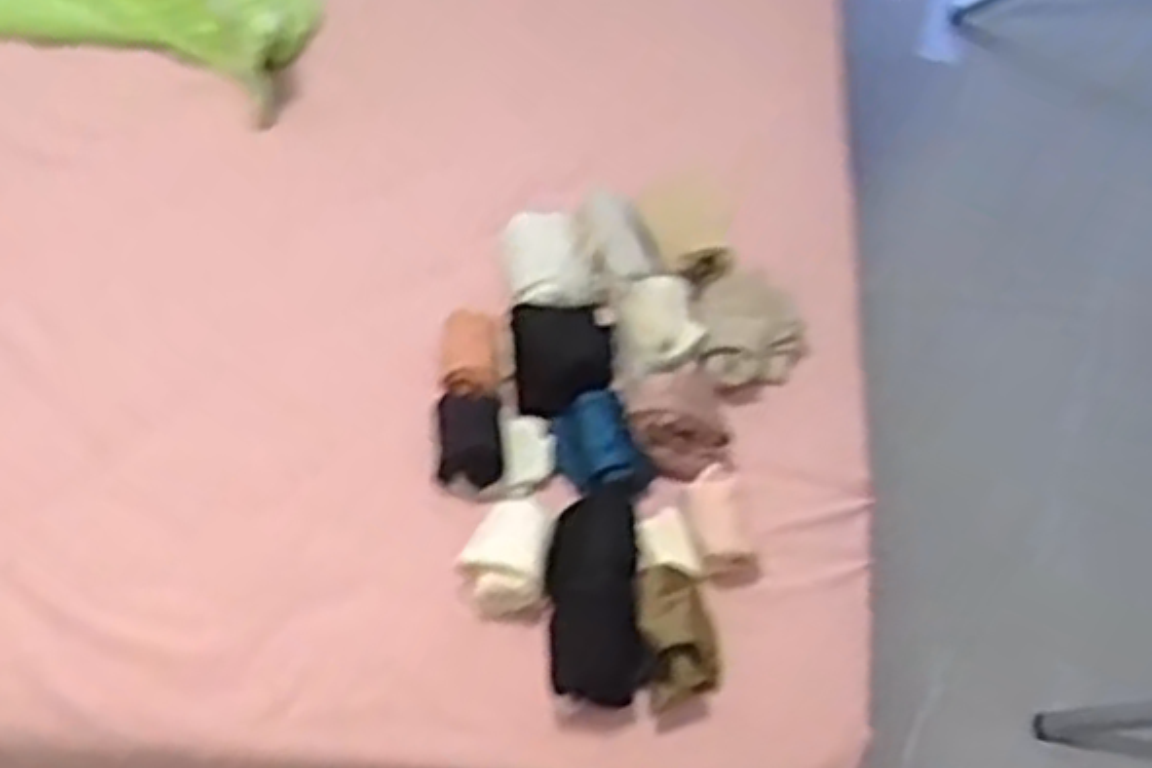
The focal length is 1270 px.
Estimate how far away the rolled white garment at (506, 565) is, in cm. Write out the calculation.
Endpoints: (506, 499), (506, 619)
Physical size ~ 8.9 cm
Size in pixels = 619 - 499 = 120 px
Depth = focal length * physical size / size in pixels = 1270 * 8.9 / 120 = 94.2 cm
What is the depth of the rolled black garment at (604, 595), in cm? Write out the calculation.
Endpoints: (596, 488), (606, 708)
Physical size ~ 16.0 cm
Size in pixels = sqrt((606 - 596)**2 + (708 - 488)**2) = 220 px
Depth = focal length * physical size / size in pixels = 1270 * 16.0 / 220 = 92.4 cm
